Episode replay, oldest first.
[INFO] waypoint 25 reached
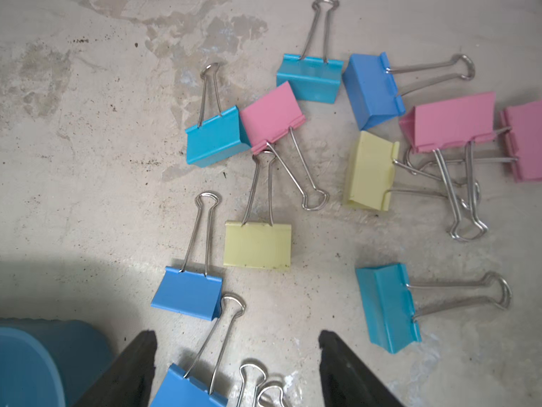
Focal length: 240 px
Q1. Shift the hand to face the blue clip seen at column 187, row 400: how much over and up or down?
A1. 38 millimetres to the left, 111 millimetres down

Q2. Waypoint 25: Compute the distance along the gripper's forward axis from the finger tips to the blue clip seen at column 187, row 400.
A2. 38 millimetres

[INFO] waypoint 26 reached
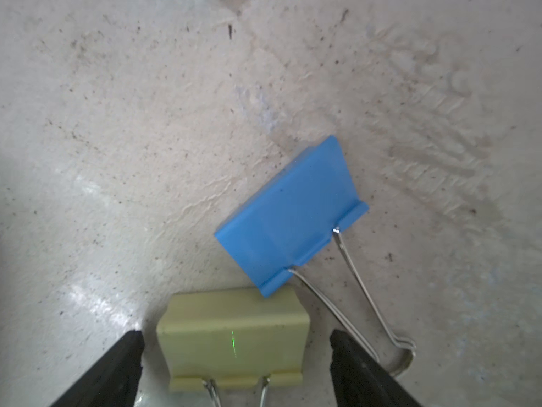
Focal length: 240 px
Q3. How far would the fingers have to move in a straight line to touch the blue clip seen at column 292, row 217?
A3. 53 millimetres

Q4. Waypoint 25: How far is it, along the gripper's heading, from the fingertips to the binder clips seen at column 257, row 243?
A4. 90 millimetres

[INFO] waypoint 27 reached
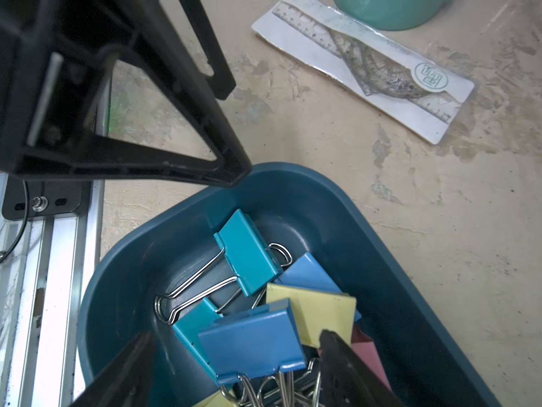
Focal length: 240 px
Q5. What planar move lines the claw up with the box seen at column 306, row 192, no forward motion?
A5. 43 millimetres to the right, 29 millimetres up

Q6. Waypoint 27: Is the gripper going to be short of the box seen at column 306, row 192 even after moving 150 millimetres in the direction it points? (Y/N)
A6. N

